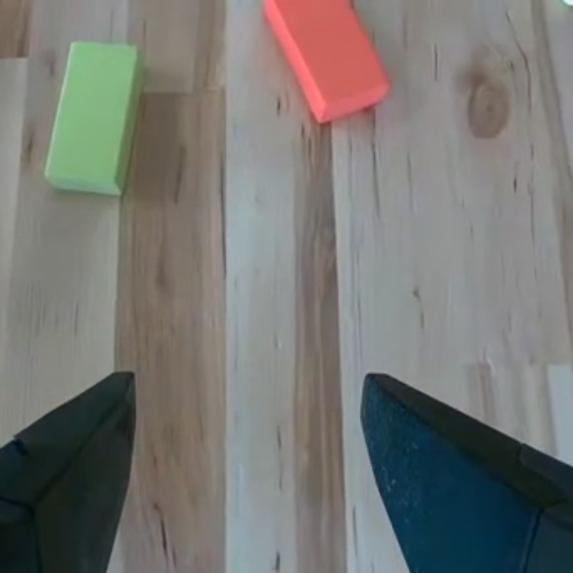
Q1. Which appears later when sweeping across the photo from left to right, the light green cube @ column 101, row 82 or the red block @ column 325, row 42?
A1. the red block

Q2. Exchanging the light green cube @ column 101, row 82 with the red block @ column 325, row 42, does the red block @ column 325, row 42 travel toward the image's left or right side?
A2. left

